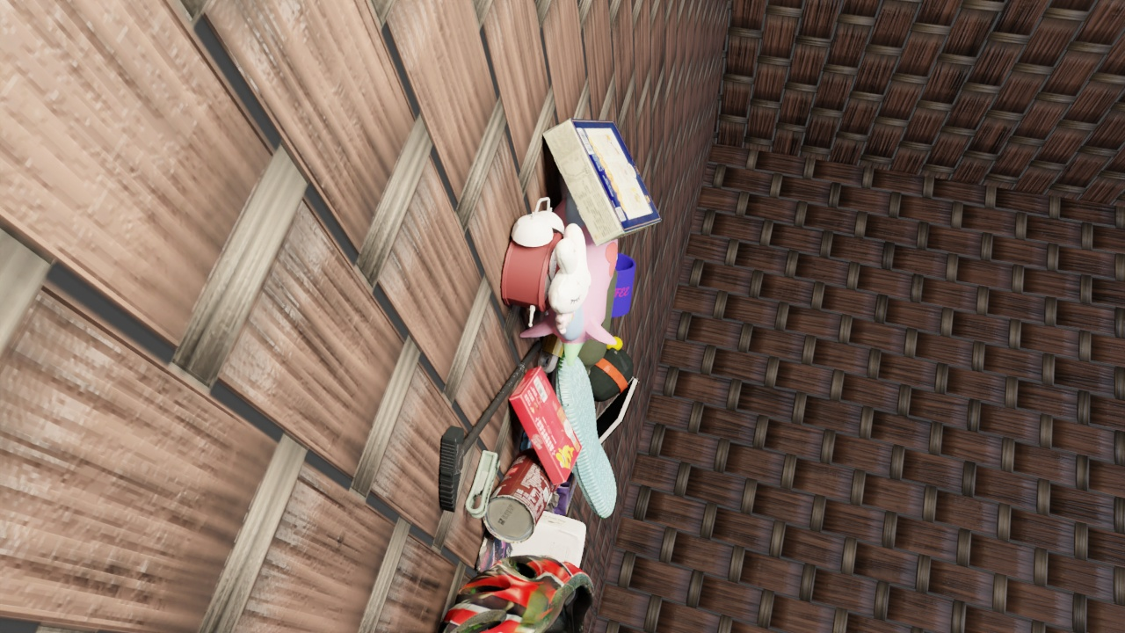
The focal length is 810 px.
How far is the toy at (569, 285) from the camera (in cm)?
89.6
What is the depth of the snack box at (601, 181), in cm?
96.7
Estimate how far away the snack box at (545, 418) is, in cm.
105.8
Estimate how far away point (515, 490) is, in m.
1.01
